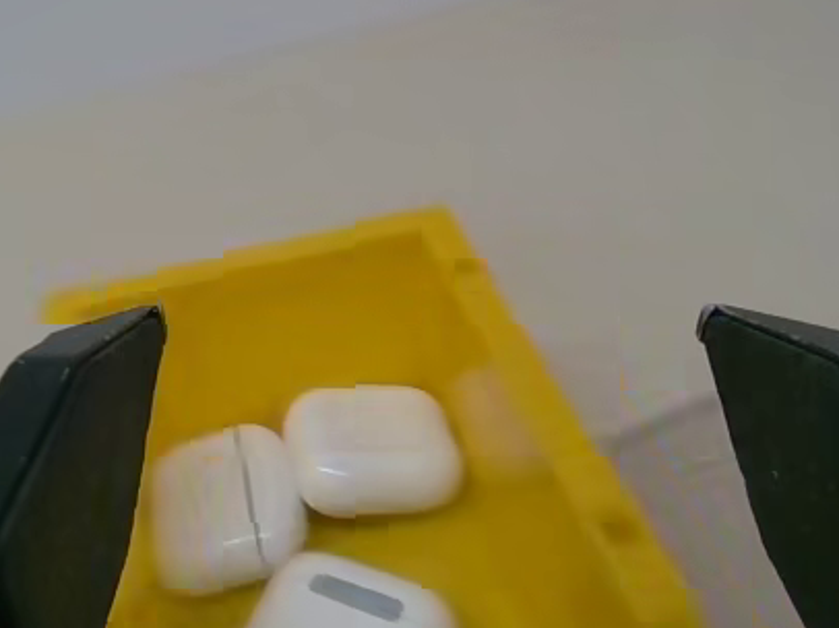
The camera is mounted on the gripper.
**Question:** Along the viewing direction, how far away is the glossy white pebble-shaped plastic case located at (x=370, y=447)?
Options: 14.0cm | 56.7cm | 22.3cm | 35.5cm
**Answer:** 22.3cm

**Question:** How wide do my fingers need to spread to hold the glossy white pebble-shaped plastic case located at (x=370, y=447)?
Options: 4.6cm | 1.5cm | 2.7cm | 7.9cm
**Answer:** 4.6cm

